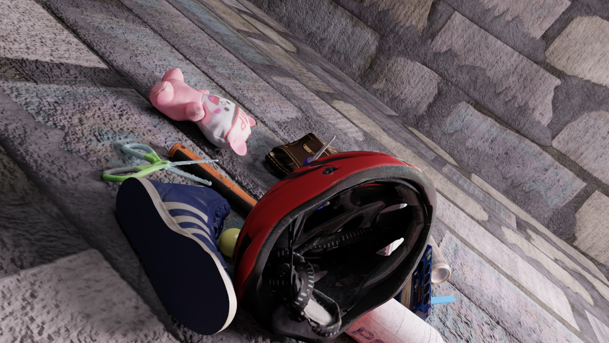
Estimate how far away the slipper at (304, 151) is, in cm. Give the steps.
Edges: (265, 158), (337, 151)
Physical size across the line of sight ~ 16.7 cm
Size in pixels = sqrt((337 - 265)**2 + (158 - 151)**2) = 72 px
Focal length ~ 440 px
Distance from the camera = focal length * physical size / size in pixels = 440 * 16.7 / 72 = 102.1 cm
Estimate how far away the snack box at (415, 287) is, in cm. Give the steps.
Edges: (431, 246), (397, 300)
Physical size across the line of sight ~ 10.5 cm
Size in pixels = sqrt((431 - 397)**2 + (300 - 246)**2) = 64 px
Distance from the camera = focal length * physical size / size in pixels = 440 * 10.5 / 64 = 72.2 cm
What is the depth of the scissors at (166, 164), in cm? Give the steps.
Edges: (102, 178), (210, 181)
Physical size across the line of sight ~ 16.0 cm
Size in pixels = sqrt((210 - 102)**2 + (181 - 178)**2) = 108 px
Distance from the camera = focal length * physical size / size in pixels = 440 * 16.0 / 108 = 65.2 cm
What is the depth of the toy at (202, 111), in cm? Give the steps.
Edges: (151, 88), (247, 148)
Physical size across the line of sight ~ 22.3 cm
Size in pixels = sqrt((247 - 151)**2 + (148 - 88)**2) = 113 px
Distance from the camera = focal length * physical size / size in pixels = 440 * 22.3 / 113 = 86.8 cm
